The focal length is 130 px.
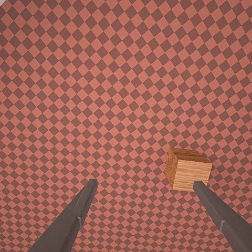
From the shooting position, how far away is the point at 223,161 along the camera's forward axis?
243mm

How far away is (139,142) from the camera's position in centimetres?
24.4

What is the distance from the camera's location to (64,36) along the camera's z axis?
21.3 cm

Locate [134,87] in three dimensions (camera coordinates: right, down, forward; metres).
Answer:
(0.015, -0.066, 0.223)

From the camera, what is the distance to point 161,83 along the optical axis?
0.220 m

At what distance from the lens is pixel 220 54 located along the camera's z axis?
205 mm

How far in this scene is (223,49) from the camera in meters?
0.203

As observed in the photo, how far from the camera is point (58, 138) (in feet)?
0.820

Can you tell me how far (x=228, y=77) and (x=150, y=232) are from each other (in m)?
0.344

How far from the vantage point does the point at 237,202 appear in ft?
0.853

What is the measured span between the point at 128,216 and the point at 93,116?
0.223 m

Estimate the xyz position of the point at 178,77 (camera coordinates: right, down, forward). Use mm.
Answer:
(89, -82, 216)

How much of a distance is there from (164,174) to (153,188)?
0.127 ft

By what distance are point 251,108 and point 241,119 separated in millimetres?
24
